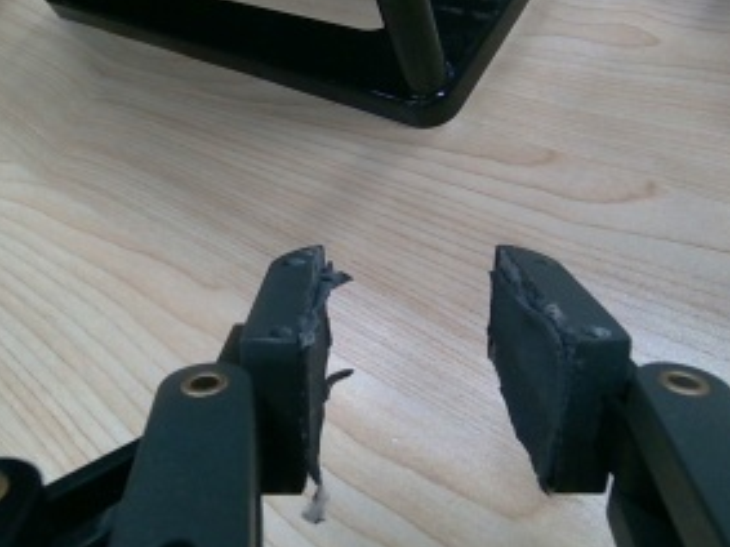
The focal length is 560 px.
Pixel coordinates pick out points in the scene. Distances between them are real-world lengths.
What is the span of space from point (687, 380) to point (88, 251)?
23.1cm

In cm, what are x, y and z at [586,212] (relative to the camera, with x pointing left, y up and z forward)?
(-7.0, 1.9, 17.7)

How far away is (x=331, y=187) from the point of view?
0.212 metres

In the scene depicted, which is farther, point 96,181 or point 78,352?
point 96,181

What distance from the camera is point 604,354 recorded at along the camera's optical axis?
7.1cm

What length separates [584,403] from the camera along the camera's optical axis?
74 mm

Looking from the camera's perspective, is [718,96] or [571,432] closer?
[571,432]

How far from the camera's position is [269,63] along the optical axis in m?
0.238

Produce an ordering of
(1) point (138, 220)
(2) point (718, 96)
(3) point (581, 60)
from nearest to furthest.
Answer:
(2) point (718, 96) < (3) point (581, 60) < (1) point (138, 220)

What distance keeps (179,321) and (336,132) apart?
9.4cm

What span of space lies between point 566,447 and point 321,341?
0.037 metres

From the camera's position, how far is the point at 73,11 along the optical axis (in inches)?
12.20

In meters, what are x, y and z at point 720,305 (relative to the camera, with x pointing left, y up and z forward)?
(-0.098, -0.009, 0.154)

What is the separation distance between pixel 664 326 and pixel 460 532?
0.261ft

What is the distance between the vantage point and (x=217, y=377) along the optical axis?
0.238 feet

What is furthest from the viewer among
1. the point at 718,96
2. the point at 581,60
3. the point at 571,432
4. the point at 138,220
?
the point at 138,220

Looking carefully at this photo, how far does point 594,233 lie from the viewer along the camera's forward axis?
0.568 ft

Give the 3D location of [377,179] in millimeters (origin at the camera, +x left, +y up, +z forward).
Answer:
(-5, 35, 207)

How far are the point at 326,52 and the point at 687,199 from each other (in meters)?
0.145

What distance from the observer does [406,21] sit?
0.174m

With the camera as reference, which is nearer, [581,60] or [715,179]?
[715,179]

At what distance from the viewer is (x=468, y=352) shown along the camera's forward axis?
17.0cm

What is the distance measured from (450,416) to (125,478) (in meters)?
0.111
